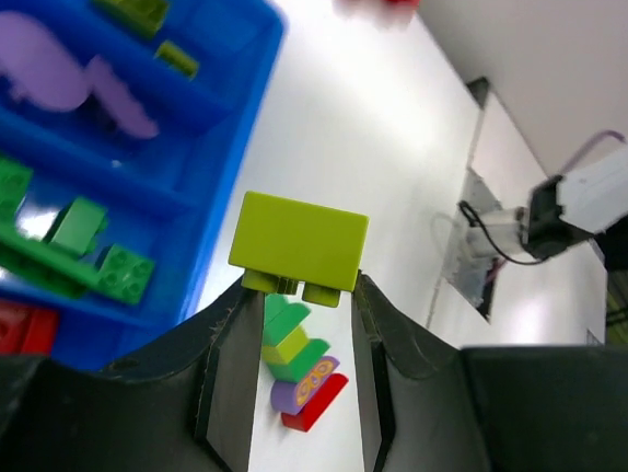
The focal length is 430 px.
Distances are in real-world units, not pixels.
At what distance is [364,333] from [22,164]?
274 millimetres

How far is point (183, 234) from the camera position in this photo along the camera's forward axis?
290 mm

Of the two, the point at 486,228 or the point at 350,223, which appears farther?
the point at 486,228

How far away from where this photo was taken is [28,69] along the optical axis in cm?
25.9

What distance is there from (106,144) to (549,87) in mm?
708

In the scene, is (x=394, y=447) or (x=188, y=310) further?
(x=188, y=310)

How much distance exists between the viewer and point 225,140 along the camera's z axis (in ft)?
1.006

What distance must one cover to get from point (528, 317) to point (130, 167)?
67.0 centimetres

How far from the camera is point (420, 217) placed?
0.563 meters

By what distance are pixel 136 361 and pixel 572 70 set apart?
31.77 inches

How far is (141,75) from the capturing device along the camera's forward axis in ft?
0.994

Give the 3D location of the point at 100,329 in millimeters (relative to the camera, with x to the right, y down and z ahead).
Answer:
(-142, 62, 288)

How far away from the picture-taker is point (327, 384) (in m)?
0.382

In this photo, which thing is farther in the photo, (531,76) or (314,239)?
(531,76)

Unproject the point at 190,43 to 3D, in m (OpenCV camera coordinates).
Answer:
(-0.107, -0.167, 0.370)

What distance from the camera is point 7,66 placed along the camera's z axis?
25.2 cm

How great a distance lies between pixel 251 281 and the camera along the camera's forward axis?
0.117m
